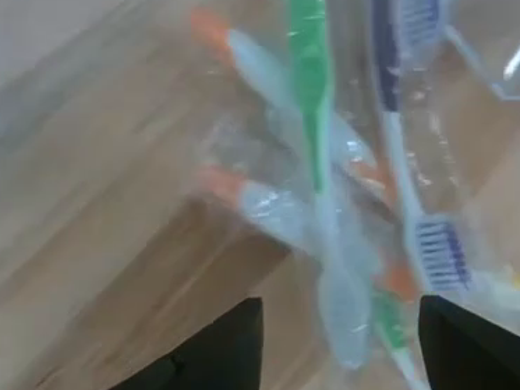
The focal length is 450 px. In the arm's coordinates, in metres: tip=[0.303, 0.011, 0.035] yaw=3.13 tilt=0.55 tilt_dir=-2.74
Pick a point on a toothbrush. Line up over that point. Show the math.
Toothbrush: pixel (310, 84)
Where the gripper would land: (266, 274)
Gap right in the picture ≈ 0.002 m
Gap up in the picture ≈ 0.058 m
Picture right, in the arm's axes = (cos(yaw), sin(yaw)) = (cos(3.13), sin(3.13)) = (-1.000, 0.012)
Picture up, in the arm's axes = (-sin(yaw), cos(yaw)) = (-0.012, -1.000)
Move = gap right × picture right + gap up × picture up = 0.002 × (-1.000, 0.012) + 0.058 × (-0.012, -1.000) = (-0.003, -0.058) m
Target = tip + move = (0.303, 0.011) + (-0.003, -0.058) = (0.300, -0.047) m
Distance to move = √((-0.003)² + (-0.058)²) = 0.058 m
Lined up already (within 0.02 m)? 0.058 ≥ 0.02, so no
